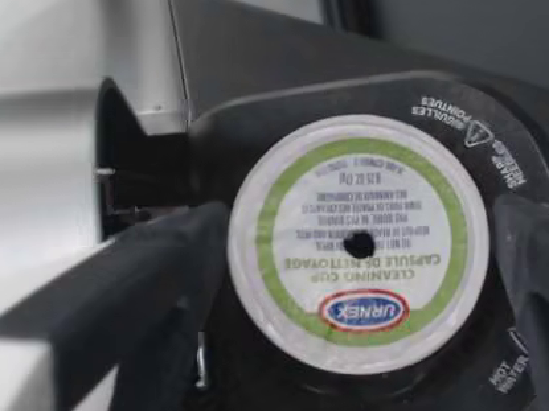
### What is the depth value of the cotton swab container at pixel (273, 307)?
cotton swab container not found

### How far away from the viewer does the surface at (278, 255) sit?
17.0 centimetres

